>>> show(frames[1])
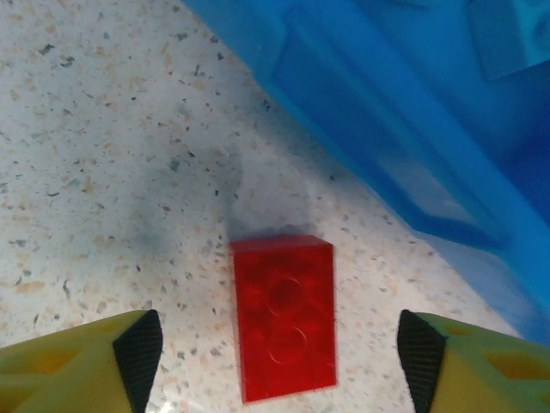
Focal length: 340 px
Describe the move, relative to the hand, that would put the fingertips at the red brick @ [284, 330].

0.1 inches to the right, 0.4 inches down and 0.3 inches forward to get there.

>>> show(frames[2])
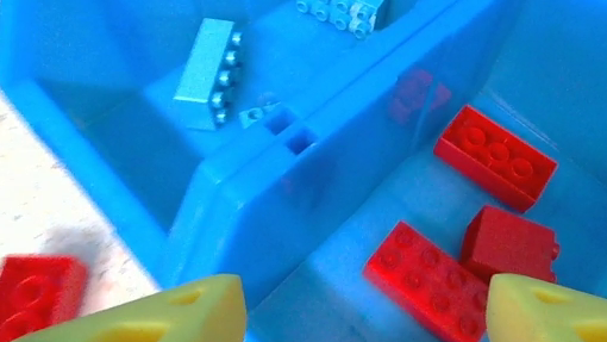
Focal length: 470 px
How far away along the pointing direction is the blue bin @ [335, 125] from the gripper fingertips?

The blue bin @ [335, 125] is 3.3 inches ahead.

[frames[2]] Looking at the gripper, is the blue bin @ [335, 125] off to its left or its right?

Confirmed: left.

